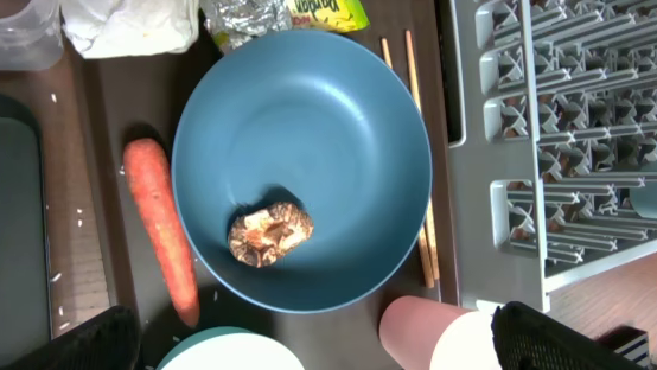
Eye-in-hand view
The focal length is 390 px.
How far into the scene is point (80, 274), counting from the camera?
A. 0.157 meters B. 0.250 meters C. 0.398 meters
B. 0.250 meters

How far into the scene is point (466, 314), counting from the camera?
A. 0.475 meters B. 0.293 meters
B. 0.293 meters

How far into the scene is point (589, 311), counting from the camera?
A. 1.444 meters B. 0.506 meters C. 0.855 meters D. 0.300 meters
B. 0.506 meters

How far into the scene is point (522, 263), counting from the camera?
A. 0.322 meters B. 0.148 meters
A. 0.322 meters

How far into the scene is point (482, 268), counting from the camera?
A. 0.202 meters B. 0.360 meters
B. 0.360 meters

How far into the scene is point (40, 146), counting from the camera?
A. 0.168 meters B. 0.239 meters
B. 0.239 meters

